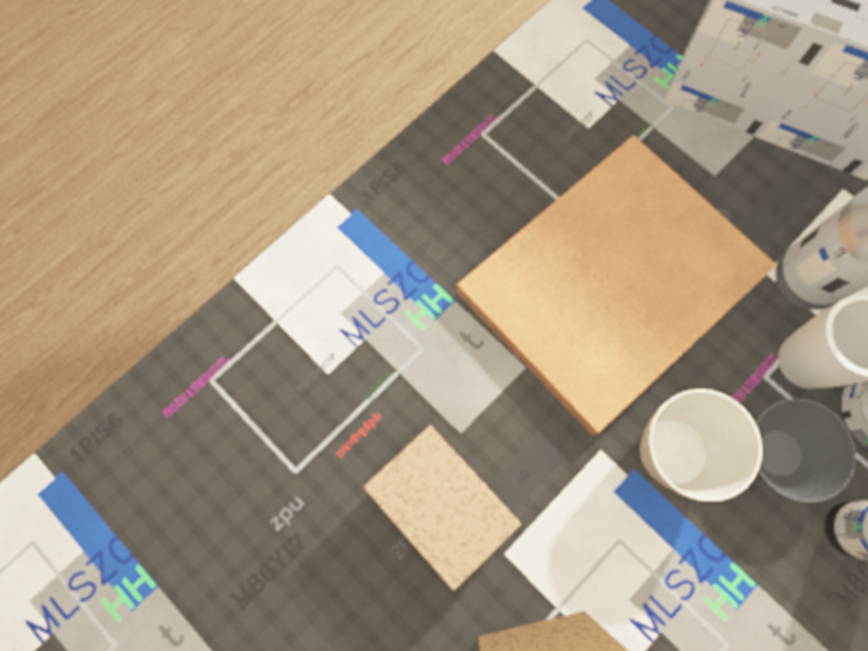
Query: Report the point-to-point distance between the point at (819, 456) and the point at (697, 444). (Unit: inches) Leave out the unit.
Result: 3.9
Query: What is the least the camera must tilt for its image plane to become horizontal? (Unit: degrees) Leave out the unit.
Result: 17
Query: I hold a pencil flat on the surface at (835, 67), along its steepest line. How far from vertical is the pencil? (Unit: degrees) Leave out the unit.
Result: 0
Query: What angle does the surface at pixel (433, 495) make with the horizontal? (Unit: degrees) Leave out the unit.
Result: 0
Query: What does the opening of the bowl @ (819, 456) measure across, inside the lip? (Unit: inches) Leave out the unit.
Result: 3.2
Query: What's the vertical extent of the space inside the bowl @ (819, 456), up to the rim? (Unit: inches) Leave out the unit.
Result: 1.5
